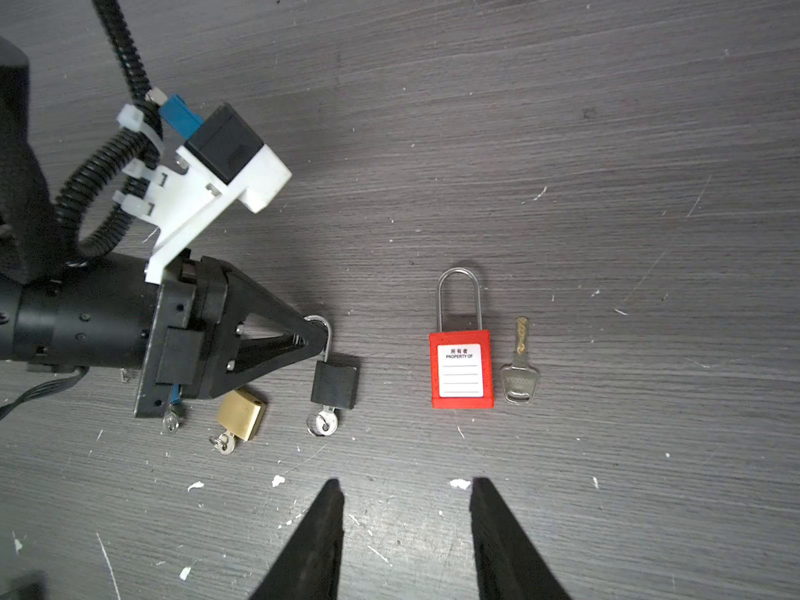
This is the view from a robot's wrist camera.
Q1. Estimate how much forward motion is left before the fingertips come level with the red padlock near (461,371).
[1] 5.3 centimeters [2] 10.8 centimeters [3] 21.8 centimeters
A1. 2

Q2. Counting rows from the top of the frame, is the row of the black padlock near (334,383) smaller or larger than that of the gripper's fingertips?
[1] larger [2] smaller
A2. 2

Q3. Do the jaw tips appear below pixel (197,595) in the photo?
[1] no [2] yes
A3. 1

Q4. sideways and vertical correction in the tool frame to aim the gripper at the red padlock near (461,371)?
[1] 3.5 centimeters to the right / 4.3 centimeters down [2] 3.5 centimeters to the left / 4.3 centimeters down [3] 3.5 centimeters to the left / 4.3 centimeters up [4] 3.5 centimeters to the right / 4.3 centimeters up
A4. 1

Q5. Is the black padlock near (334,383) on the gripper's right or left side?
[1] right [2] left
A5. 2

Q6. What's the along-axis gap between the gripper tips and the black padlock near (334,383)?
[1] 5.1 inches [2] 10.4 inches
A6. 1

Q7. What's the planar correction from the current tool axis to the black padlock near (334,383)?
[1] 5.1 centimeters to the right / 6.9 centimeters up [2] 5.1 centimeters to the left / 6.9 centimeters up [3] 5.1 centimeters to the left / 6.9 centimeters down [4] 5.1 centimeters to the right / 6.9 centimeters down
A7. 3

